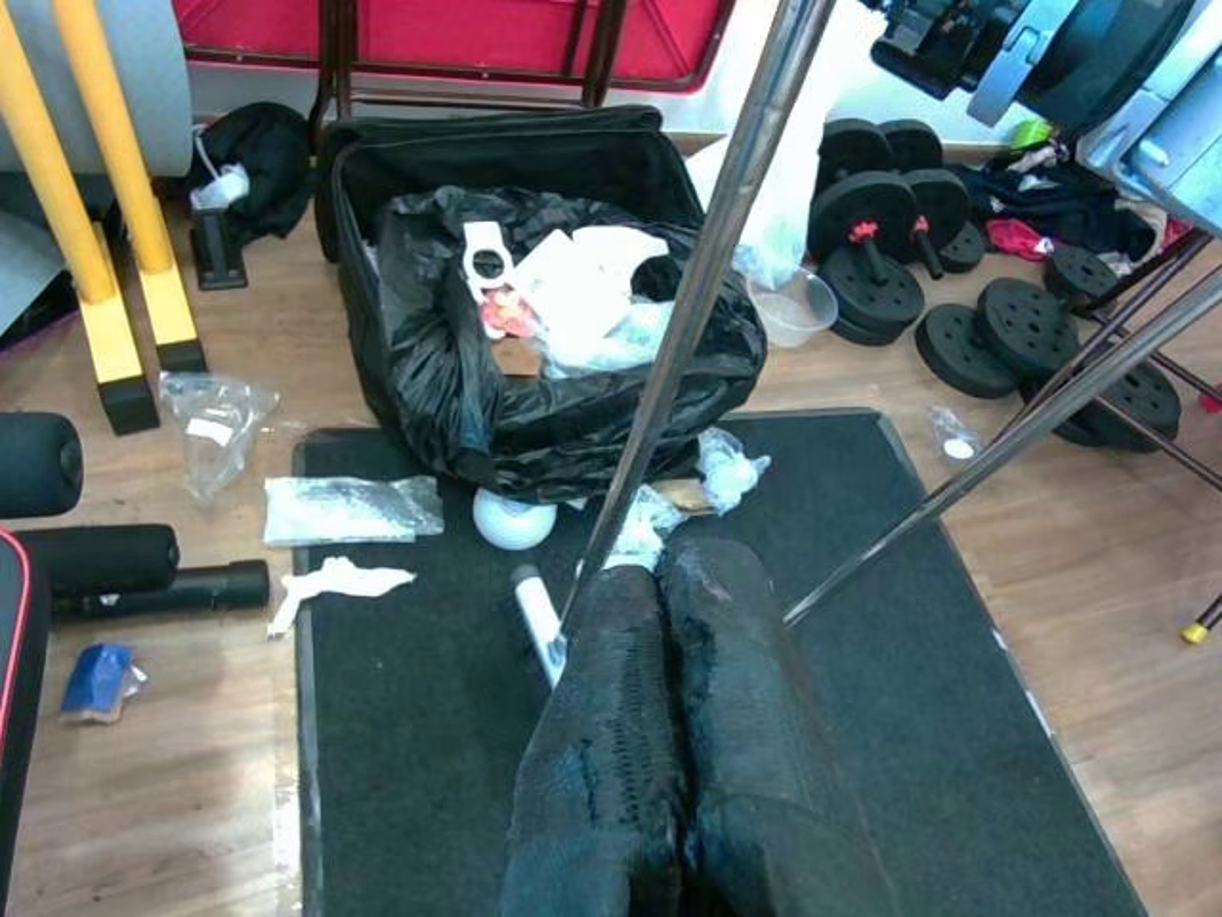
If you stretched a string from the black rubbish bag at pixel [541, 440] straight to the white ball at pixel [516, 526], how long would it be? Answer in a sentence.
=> Taking depth into account, the black rubbish bag at pixel [541, 440] and the white ball at pixel [516, 526] are 0.107 meters apart.
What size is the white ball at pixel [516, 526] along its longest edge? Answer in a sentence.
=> Physically, the white ball at pixel [516, 526] is about 0.090 meters in length.
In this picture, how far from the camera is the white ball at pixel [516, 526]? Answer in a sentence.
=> The distance between the lens and the white ball at pixel [516, 526] is 0.897 meters.
